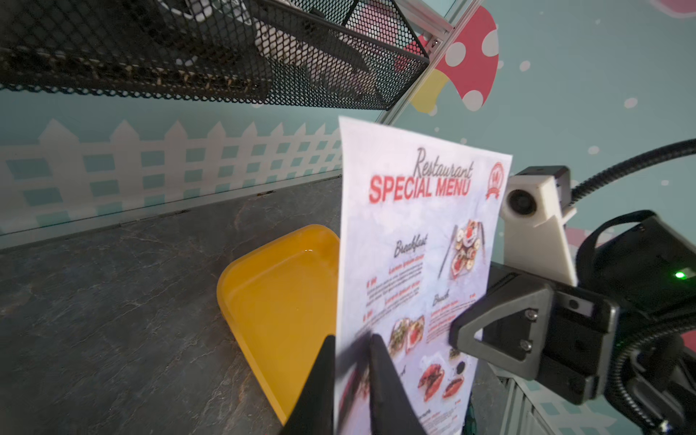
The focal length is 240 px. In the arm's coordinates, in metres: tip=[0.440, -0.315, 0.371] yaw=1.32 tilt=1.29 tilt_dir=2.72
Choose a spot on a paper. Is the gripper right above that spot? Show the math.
Paper: at (424, 187)
Where the gripper would land: (351, 348)
Error right in the image ≈ 0.005 m
Error up in the image ≈ 0.045 m
Image right, in the arm's axes = (cos(yaw), sin(yaw)) = (cos(1.32), sin(1.32)) = (0.248, 0.969)
Image up, in the arm's axes = (-sin(yaw), cos(yaw)) = (-0.969, 0.248)
Move = error right × image right + error up × image up = 0.005 × (0.248, 0.969) + 0.045 × (-0.969, 0.248) = (-0.042, 0.016) m
Goal = tip + move = (0.440, -0.315) + (-0.042, 0.016) = (0.398, -0.299) m
Distance to move = √((-0.042)² + 0.016²) = 0.045 m
Lined up (within 0.02 m)? 0.045 ≥ 0.02, so no
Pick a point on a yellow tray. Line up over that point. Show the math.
Yellow tray: at (276, 287)
Where the gripper would land: (351, 348)
Error right in the image ≈ 0.040 m, ignoring height (the point only appears left of the landing spot because of the viewpoint)
Error up in the image ≈ 0.194 m
Image right, in the arm's axes = (cos(yaw), sin(yaw)) = (cos(1.32), sin(1.32)) = (0.248, 0.969)
Image up, in the arm's axes = (-sin(yaw), cos(yaw)) = (-0.969, 0.248)
Move = error right × image right + error up × image up = 0.040 × (0.248, 0.969) + 0.194 × (-0.969, 0.248) = (-0.178, 0.087) m
Goal = tip + move = (0.440, -0.315) + (-0.178, 0.087) = (0.262, -0.228) m
Distance to move = √((-0.178)² + 0.087²) = 0.198 m
Lined up already (within 0.02 m)? 0.198 ≥ 0.02, so no
